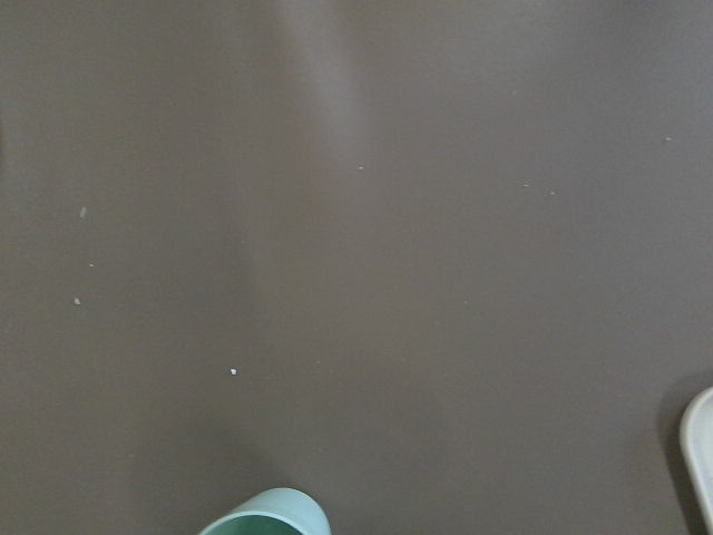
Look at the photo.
* **the surface at 13,344 z-depth:** 34.0 cm
* **the surface at 430,293 z-depth:** 33.5 cm
* **the surface at 633,348 z-depth:** 32.5 cm
* **the surface at 501,408 z-depth:** 32.3 cm
* **the surface at 575,429 z-depth:** 31.9 cm
* **the surface at 479,73 z-depth:** 35.5 cm
* **the surface at 13,344–the surface at 479,73 distance:** 36.1 cm
